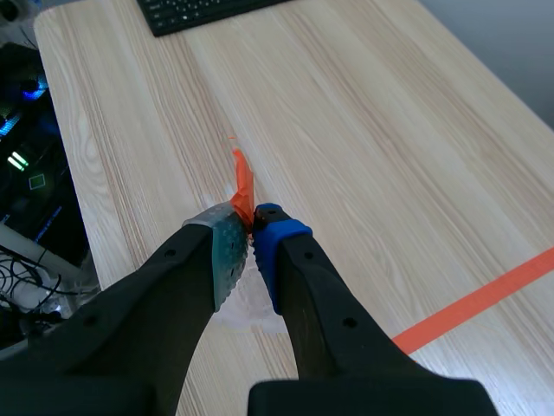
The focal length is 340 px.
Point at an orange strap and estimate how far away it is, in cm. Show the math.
Position in the image: (460, 311)
Edge pixels: (472, 292), (483, 310)
Span in pixels = sqrt((483 - 472)^2 + (310 - 292)^2) = 21 px
Physical span: about 2.1 cm
Distance from the camera = focal length * physical span / span in pixels = 340 * 2.1 / 21 = 34.0 cm
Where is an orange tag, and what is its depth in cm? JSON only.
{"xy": [243, 199], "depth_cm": 12.7}
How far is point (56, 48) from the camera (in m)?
0.50
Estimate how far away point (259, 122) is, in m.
0.45
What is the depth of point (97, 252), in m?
0.36
